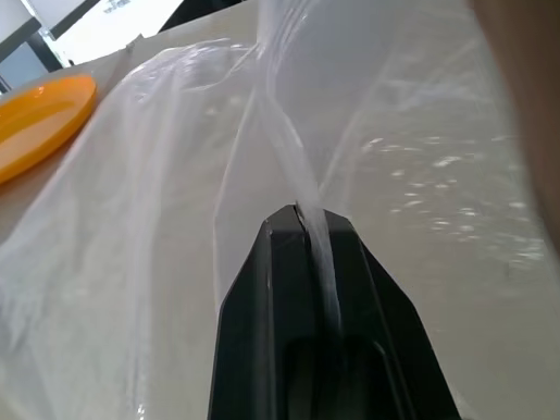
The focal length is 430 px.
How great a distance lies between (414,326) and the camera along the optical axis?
0.215 feet

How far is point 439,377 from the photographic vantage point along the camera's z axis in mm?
62

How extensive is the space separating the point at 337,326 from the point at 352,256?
14mm

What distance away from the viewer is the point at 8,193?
1.201 feet

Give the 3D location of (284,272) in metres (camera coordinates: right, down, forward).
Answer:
(0.001, 0.010, 0.069)

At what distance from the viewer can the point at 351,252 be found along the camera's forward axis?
0.243 feet

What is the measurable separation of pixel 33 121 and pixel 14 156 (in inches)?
2.98

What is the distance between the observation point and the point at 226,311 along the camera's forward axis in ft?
0.22

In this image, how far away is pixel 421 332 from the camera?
6.5 cm

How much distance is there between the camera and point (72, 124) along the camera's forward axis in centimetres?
39.8

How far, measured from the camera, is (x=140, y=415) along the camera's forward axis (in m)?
0.17

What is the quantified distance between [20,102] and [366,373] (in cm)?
57.4

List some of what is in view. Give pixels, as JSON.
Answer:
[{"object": "clear plastic bag", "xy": [168, 188]}]

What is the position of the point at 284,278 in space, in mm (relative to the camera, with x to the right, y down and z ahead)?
(1, 11, 68)
